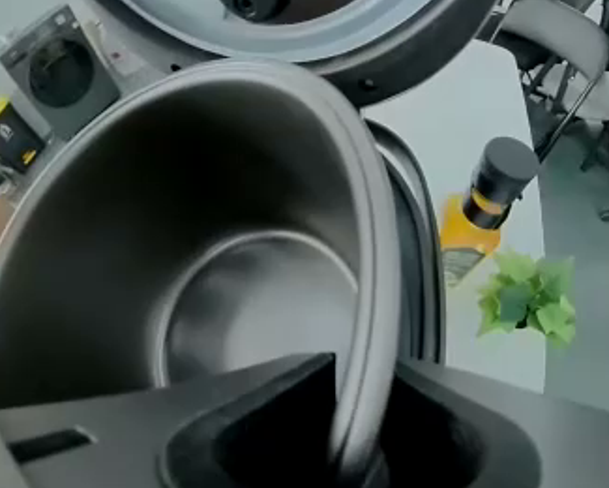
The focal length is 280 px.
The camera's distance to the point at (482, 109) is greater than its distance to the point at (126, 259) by 234mm.
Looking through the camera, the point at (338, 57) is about 131mm away.
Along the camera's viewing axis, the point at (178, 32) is 151mm out.
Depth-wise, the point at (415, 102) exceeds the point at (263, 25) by 284mm.
